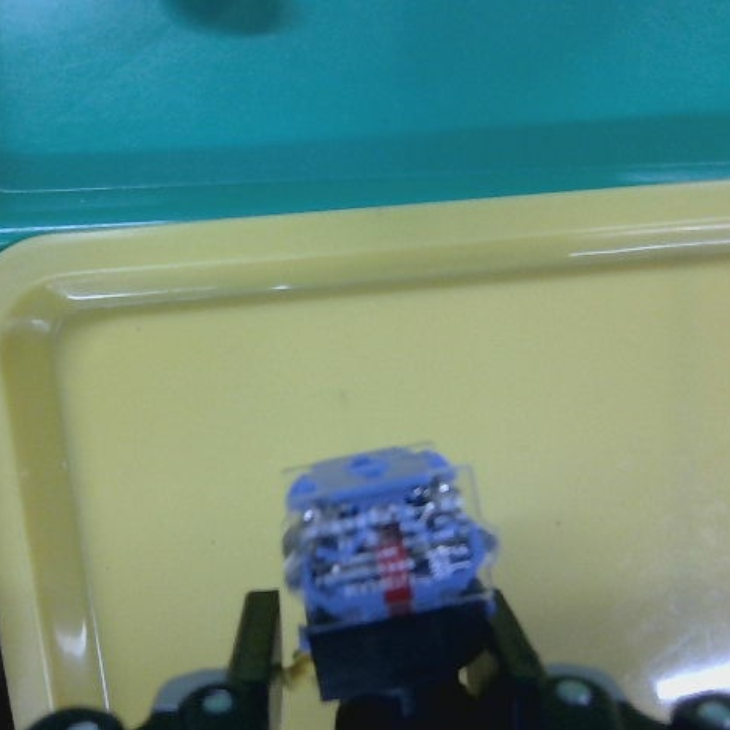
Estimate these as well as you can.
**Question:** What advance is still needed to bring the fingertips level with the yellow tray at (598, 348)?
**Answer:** approx. 12.1 centimetres

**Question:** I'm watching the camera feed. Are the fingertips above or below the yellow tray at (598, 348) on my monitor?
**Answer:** below

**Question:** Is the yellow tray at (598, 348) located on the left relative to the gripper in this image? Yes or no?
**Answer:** no

